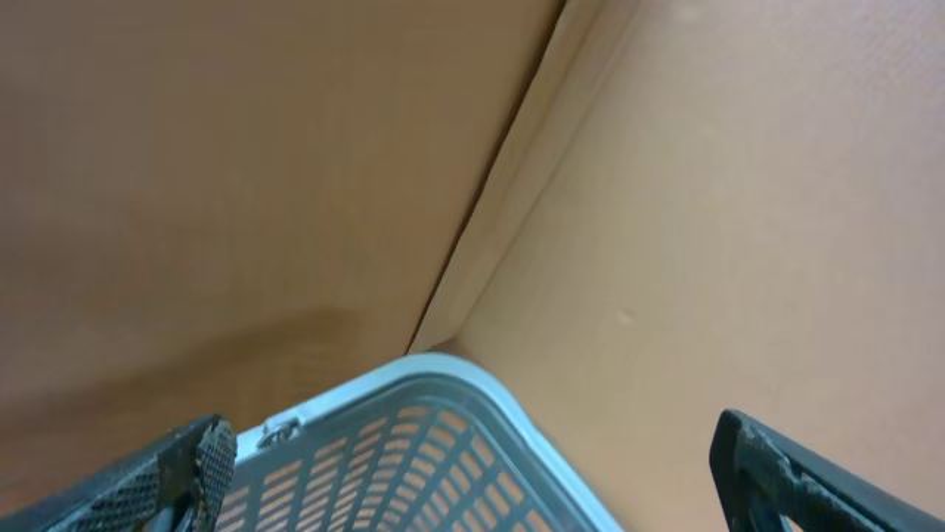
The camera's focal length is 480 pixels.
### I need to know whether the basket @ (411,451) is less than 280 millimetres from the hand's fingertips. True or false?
false

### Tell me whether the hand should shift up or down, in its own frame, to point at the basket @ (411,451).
down

